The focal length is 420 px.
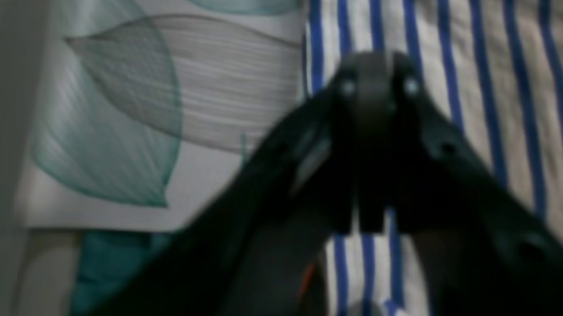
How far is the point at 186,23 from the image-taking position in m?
0.223

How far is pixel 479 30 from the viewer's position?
0.628 ft

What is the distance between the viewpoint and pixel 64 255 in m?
0.221

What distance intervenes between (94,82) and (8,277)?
0.311 feet

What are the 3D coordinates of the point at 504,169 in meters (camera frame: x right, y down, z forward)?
(0.104, 0.006, 0.183)

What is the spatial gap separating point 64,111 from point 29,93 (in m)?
0.025

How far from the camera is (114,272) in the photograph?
21.5 cm

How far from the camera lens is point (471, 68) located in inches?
7.51

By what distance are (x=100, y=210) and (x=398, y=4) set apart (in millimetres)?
170

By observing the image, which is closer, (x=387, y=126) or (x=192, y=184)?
(x=387, y=126)

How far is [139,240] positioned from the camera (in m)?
0.214

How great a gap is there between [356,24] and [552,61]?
100mm

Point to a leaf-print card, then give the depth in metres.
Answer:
(164, 100), 0.219 metres

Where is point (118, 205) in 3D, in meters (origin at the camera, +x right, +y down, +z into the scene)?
(-0.072, 0.021, 0.216)

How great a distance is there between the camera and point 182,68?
220 millimetres

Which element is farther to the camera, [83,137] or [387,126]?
[83,137]

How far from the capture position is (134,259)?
214 millimetres
